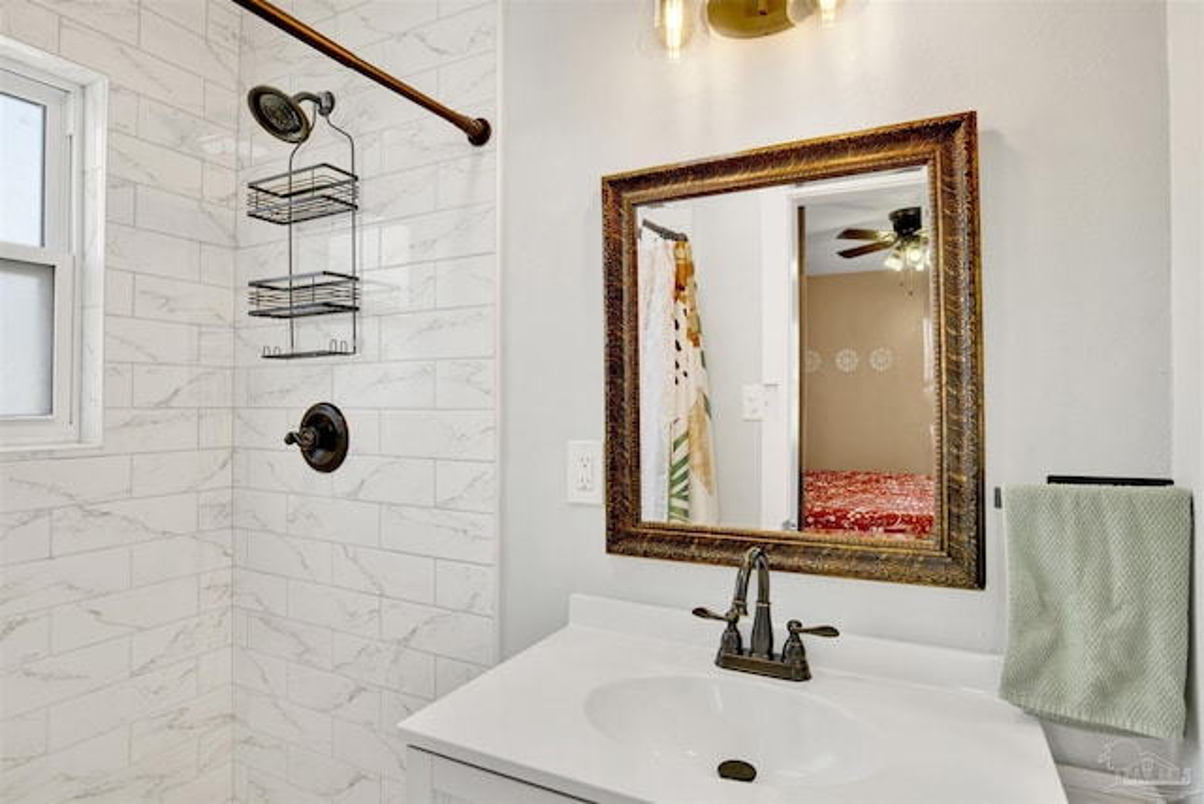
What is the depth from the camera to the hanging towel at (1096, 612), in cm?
96.0
